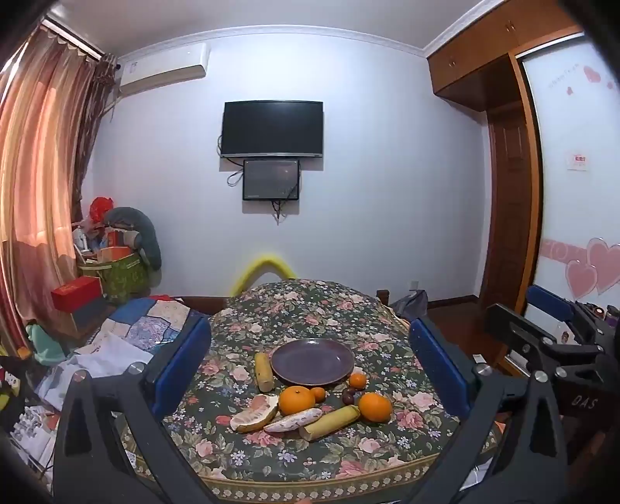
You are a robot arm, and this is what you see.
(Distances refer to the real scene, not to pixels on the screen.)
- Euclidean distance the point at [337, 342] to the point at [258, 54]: 208 cm
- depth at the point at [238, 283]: 175 cm
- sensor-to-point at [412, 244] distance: 191 cm
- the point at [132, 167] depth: 147 cm
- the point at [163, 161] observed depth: 151 cm
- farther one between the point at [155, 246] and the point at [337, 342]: the point at [155, 246]
